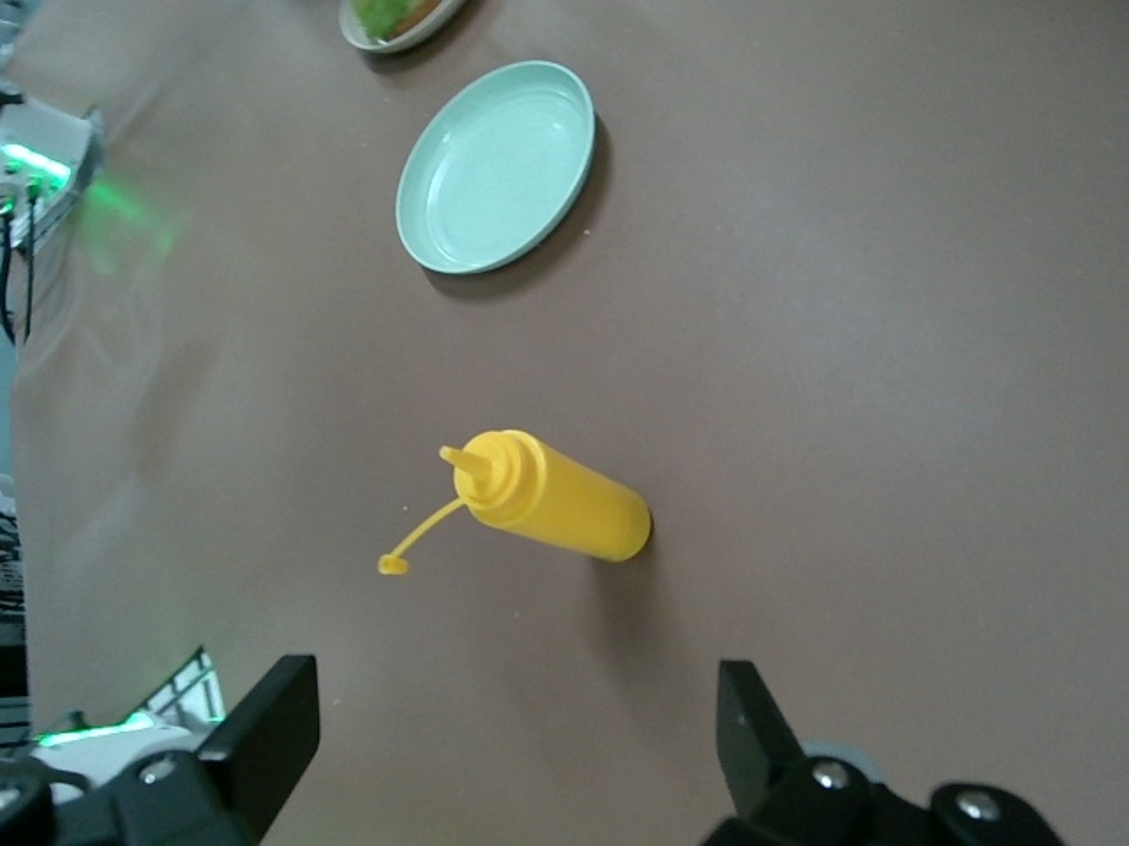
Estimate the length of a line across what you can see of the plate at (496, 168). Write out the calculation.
Actual span ≈ 19.6 cm
Opposite edges: (411, 254), (582, 83)
Span in pixels = sqrt((582 - 411)^2 + (254 - 83)^2) = 242 px
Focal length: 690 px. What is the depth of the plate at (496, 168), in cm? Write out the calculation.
Depth = focal length * actual span / span in pixels = 690 * 19.6 / 242 = 55.9 cm
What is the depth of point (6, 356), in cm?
101.4
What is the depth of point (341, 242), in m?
0.677
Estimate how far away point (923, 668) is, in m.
0.331
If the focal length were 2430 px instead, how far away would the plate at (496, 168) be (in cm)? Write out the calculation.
Depth = focal length * actual span / span in pixels = 2430 * 19.6 / 242 = 196.8 cm
